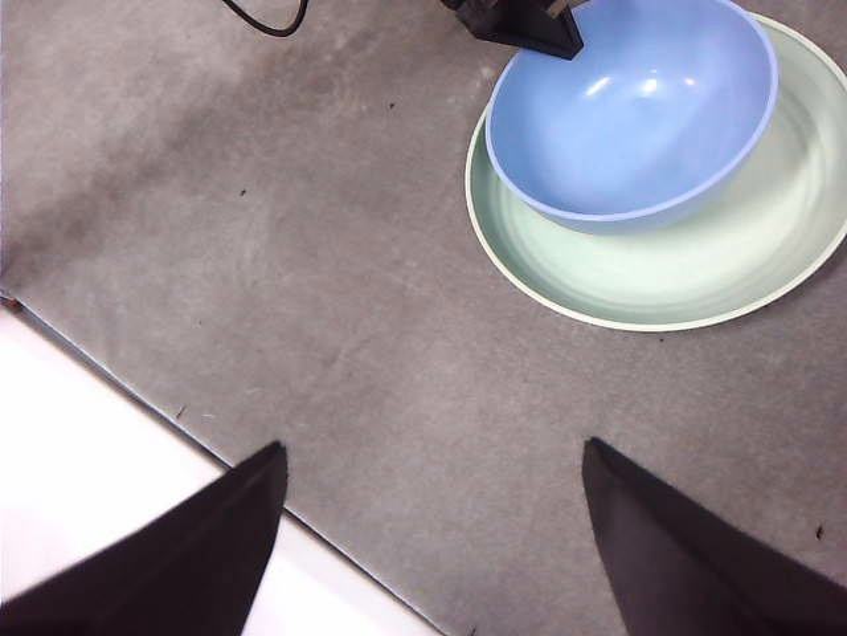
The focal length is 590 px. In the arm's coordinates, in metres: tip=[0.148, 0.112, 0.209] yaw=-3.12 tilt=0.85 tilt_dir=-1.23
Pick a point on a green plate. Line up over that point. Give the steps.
Green plate: pixel (704, 270)
Going straight down, the gripper lands at: (565, 536)
Error right in the picture ≈ 0.083 m
Error up in the picture ≈ 0.126 m
Picture right, in the arm's axes = (cos(yaw), sin(yaw)) = (cos(-3.12), sin(-3.12)) = (-1.000, -0.022)
Picture up, in the arm's axes = (-sin(yaw), cos(yaw)) = (0.022, -1.000)
Move = error right × picture right + error up × picture up = 0.083 × (-1.000, -0.022) + 0.126 × (0.022, -1.000) = (-0.080, -0.128) m
New position = tip + move = (0.148, 0.112) + (-0.080, -0.128) = (0.068, -0.016) m
Distance to move = √((-0.080)² + (-0.128)²) = 0.151 m
Lined up already (within 0.02 m)? 0.151 ≥ 0.02, so no
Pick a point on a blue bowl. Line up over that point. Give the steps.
Blue bowl: pixel (616, 139)
Going straight down, the gripper lands at: (565, 536)
Error right in the picture ≈ 0.050 m
Error up in the picture ≈ 0.219 m
Picture right, in the arm's axes = (cos(yaw), sin(yaw)) = (cos(-3.12), sin(-3.12)) = (-1.000, -0.022)
Picture up, in the arm's axes = (-sin(yaw), cos(yaw)) = (0.022, -1.000)
Move = error right × picture right + error up × picture up = 0.050 × (-1.000, -0.022) + 0.219 × (0.022, -1.000) = (-0.045, -0.220) m
New position = tip + move = (0.148, 0.112) + (-0.045, -0.220) = (0.103, -0.108) m
Distance to move = √((-0.045)² + (-0.220)²) = 0.225 m
Lined up already (within 0.02 m)? 0.225 ≥ 0.02, so no
